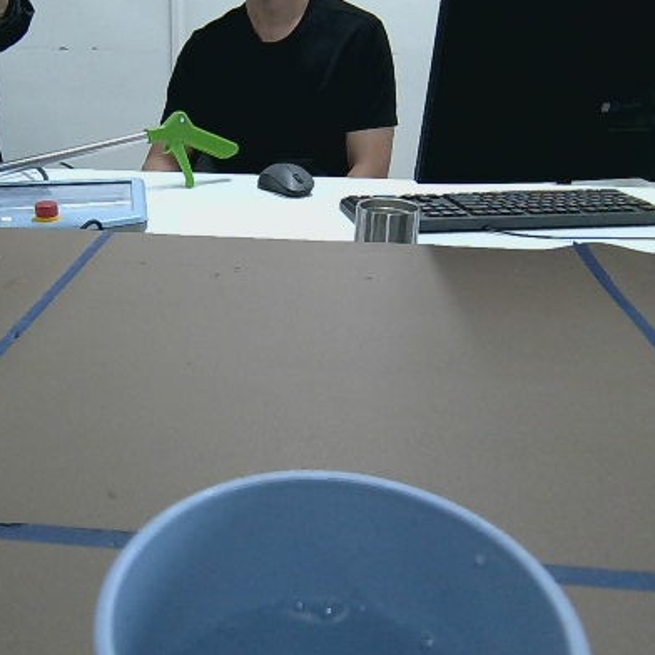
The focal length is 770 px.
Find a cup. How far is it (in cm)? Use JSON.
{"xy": [291, 588], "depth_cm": 16.8}
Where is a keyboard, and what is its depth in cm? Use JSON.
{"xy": [510, 209], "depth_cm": 107.7}
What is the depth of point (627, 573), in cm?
28.7
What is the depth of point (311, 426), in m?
0.384
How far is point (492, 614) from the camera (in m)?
0.144
